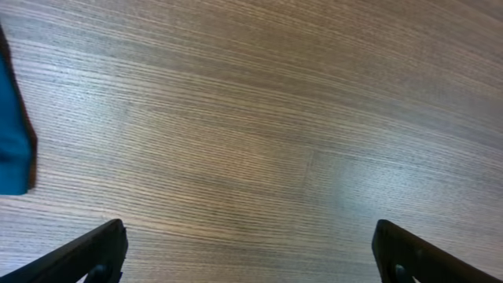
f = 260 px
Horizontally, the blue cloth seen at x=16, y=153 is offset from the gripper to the left.
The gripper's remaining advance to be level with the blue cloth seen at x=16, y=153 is 0.086 metres.
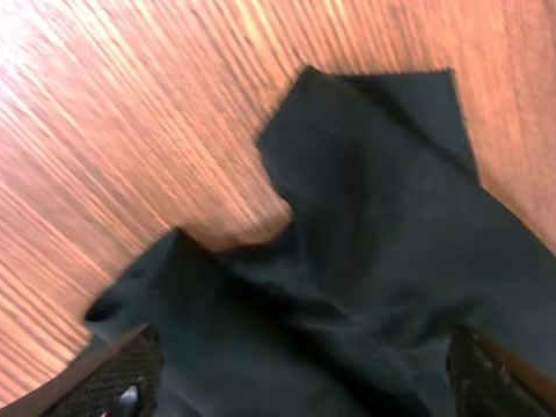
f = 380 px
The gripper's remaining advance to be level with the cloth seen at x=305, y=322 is 0.063 metres.
